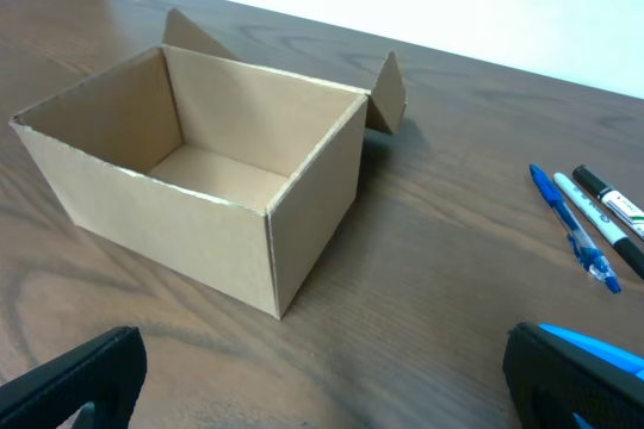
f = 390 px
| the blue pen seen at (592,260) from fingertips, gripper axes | right by 8.0 inches / down by 3.2 inches / forward by 6.9 inches |
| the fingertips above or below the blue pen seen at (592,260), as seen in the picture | below |
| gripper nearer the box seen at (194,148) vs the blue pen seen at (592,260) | the blue pen |
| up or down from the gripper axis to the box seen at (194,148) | down |
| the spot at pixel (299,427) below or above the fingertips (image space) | below |
